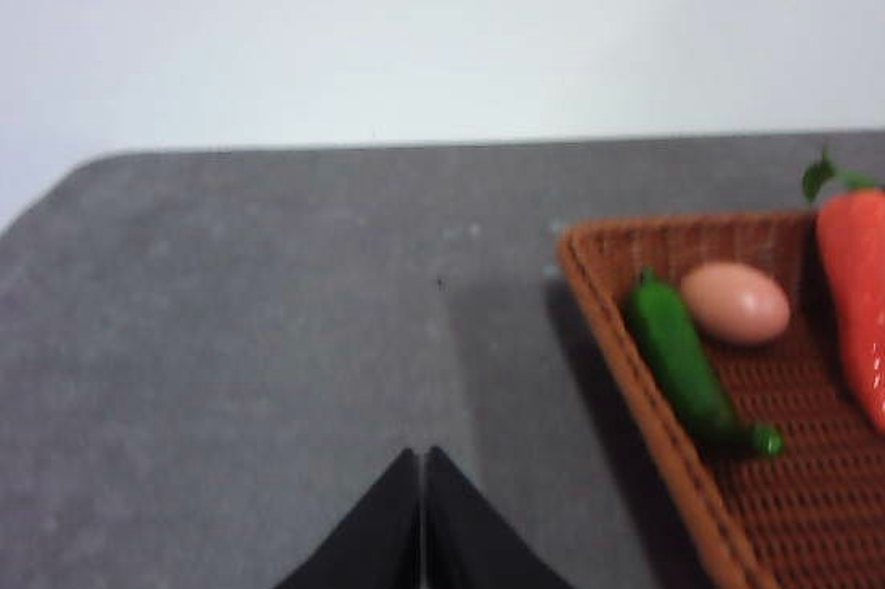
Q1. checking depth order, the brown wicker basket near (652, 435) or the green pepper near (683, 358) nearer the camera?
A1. The brown wicker basket

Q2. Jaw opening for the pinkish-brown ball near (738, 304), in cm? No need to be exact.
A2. 5 cm

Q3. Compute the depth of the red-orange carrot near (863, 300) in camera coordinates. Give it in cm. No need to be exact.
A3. 37 cm

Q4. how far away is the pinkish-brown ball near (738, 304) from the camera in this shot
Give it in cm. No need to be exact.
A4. 39 cm

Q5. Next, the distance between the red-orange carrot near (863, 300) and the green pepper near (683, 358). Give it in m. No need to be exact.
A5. 0.10 m

